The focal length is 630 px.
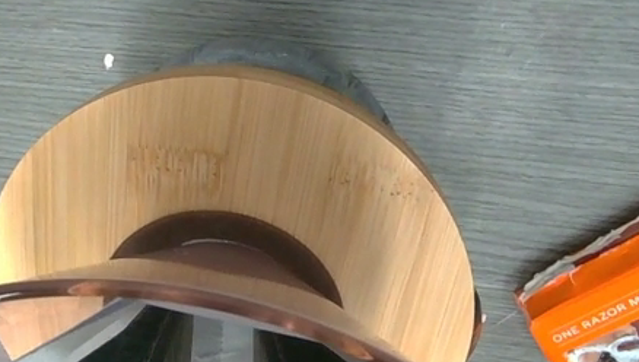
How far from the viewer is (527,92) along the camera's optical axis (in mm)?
237

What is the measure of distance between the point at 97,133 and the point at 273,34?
0.111 m

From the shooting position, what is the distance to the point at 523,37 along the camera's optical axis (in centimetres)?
23.0

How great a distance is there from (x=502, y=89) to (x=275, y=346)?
0.536 feet

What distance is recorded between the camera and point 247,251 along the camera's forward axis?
0.461 ft

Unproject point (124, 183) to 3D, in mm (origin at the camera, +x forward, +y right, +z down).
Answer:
(138, -44, 0)

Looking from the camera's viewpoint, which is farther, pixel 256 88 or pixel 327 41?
pixel 327 41

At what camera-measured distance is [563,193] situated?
25.2 cm

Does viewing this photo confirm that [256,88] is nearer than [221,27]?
Yes

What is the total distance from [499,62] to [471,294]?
0.113 metres

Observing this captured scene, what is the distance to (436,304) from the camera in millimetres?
147

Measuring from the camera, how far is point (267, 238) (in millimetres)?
142

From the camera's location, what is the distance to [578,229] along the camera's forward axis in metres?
0.258

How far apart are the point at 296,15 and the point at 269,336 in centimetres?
14.8

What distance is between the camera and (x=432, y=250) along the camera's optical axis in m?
0.142

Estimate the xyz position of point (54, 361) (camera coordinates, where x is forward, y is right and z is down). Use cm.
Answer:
(9.6, -4.3, 2.9)

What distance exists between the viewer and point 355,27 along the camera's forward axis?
0.229 metres

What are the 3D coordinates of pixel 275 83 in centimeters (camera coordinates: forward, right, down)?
(12.9, -0.9, -1.9)

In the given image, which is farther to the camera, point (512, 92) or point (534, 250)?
point (534, 250)

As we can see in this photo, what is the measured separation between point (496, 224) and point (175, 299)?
0.194m

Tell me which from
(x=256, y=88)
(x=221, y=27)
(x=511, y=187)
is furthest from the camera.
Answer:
(x=511, y=187)

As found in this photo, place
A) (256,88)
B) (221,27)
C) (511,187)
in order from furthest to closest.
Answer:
1. (511,187)
2. (221,27)
3. (256,88)

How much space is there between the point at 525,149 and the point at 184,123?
0.153 meters
